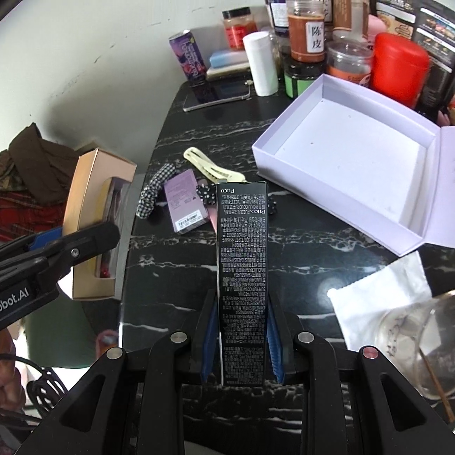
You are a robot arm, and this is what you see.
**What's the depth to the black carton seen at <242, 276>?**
Close to 106 mm.

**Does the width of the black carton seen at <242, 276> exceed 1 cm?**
Yes.

